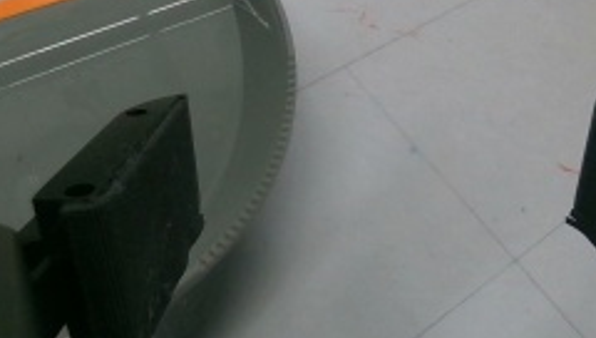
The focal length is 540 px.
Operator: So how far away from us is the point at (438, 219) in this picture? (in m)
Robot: 0.170
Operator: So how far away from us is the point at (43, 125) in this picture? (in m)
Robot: 0.190
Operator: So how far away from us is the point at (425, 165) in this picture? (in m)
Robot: 0.180
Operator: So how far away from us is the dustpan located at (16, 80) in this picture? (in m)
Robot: 0.196
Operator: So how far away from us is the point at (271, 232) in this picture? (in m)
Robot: 0.169
